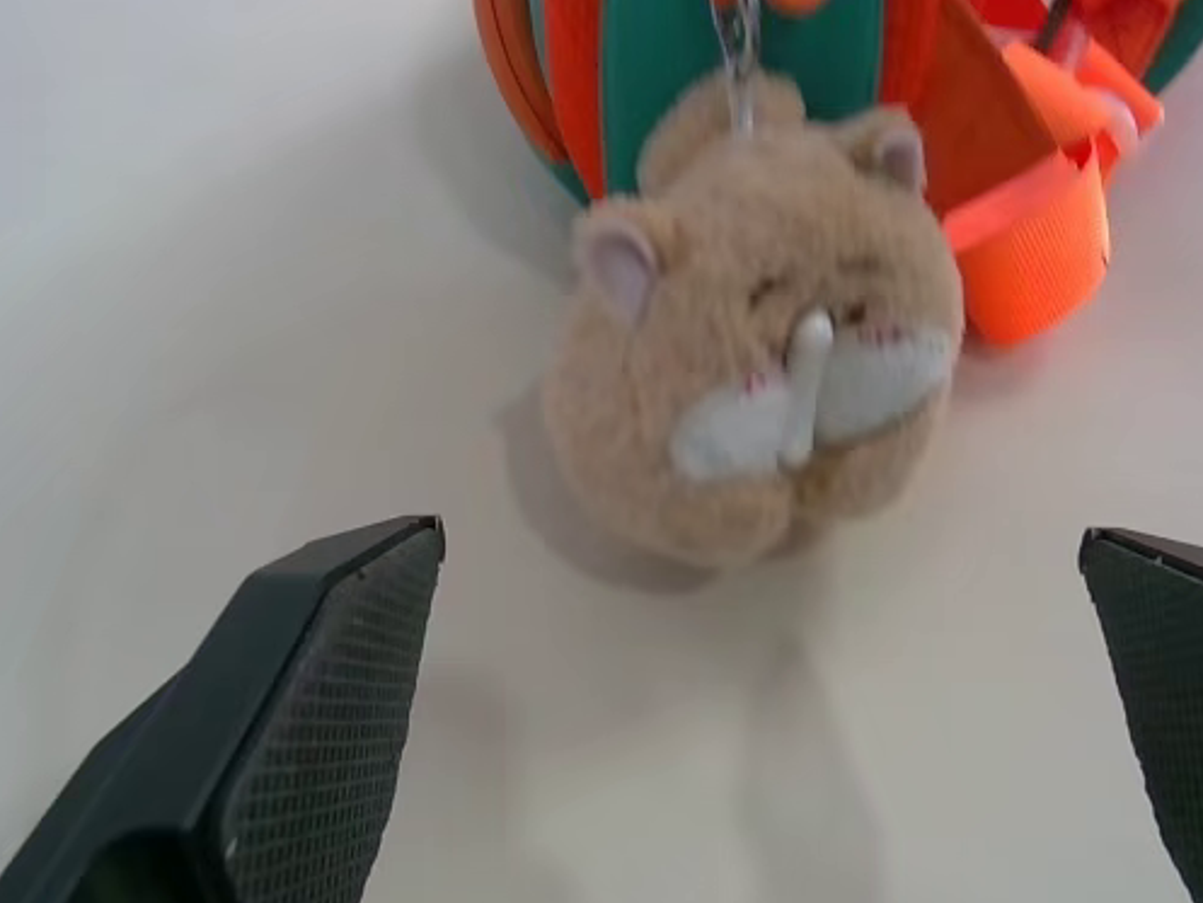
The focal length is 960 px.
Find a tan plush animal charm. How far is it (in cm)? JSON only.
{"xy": [749, 354], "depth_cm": 13.7}
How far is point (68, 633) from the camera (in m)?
0.167
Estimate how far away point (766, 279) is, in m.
0.136
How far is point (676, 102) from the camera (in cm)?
16.0
